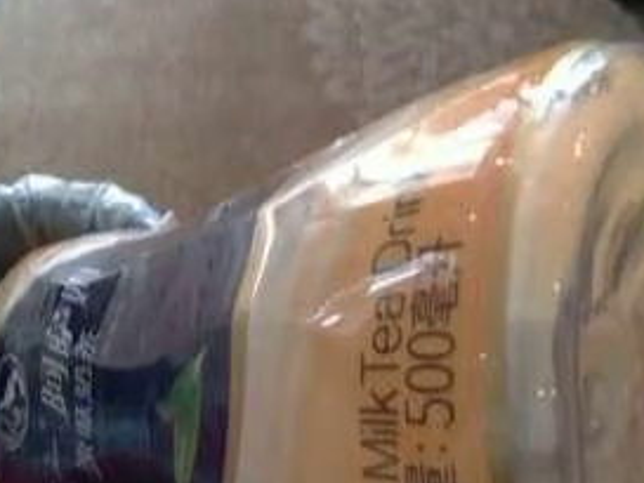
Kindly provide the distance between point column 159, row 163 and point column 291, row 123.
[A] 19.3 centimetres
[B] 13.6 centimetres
B

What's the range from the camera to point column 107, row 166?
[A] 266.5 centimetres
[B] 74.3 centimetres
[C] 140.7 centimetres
B

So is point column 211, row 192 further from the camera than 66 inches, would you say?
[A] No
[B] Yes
A

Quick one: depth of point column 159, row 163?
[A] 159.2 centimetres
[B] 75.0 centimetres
B

